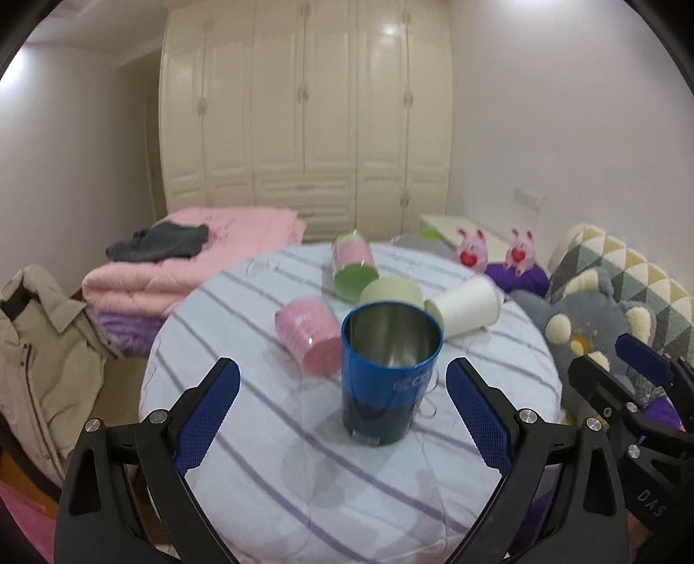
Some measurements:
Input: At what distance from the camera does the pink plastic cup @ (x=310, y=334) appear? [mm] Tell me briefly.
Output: 248 millimetres or so.
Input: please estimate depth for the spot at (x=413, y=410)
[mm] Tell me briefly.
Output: Close to 172 millimetres.
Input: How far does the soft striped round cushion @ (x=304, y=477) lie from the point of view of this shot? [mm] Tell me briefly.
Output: Estimated at 164 millimetres.
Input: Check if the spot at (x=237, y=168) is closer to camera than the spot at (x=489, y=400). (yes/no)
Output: no
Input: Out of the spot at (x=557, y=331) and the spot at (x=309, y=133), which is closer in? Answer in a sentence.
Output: The nearer one is the spot at (x=557, y=331).
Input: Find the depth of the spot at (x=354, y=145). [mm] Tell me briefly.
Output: Roughly 1816 millimetres from the viewpoint.
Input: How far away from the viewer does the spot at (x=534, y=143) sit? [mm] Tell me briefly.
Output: 976 millimetres from the camera.
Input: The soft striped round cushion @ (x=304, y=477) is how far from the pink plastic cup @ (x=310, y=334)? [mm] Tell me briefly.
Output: About 131 millimetres, straight-line.
